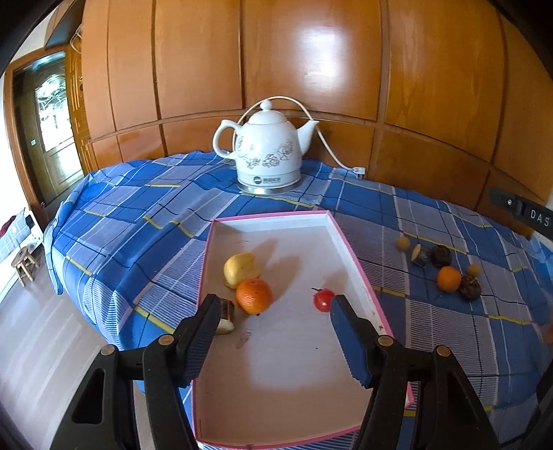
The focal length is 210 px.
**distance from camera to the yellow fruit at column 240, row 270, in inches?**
9.7 in

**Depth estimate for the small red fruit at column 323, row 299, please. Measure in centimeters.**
21.6 cm

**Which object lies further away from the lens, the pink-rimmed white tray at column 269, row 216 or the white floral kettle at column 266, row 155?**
The white floral kettle

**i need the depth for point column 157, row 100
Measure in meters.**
0.584 m

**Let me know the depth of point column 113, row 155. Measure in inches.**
33.5 in

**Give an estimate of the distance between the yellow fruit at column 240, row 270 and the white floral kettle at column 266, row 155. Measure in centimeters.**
25.0 cm

